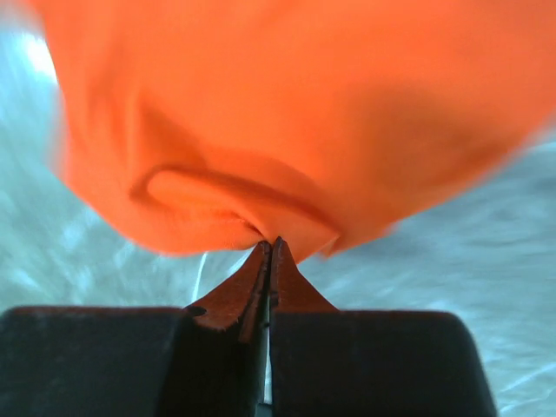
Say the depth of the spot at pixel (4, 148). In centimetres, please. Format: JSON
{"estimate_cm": 18}
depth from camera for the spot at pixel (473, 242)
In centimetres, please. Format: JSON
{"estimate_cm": 20}
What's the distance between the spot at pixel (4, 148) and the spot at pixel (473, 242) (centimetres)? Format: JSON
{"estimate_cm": 27}
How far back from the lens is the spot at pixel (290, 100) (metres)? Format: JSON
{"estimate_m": 0.17}
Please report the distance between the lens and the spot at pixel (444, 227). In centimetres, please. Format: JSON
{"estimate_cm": 20}
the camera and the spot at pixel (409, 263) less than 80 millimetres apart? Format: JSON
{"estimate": false}
